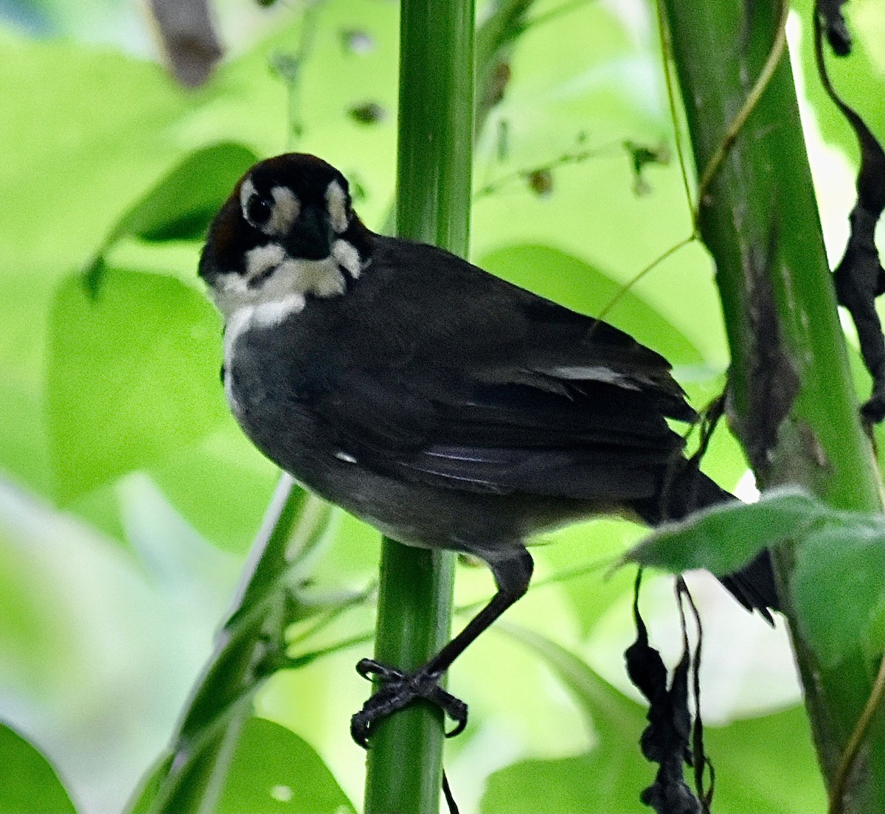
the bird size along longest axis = 14.2 cm.
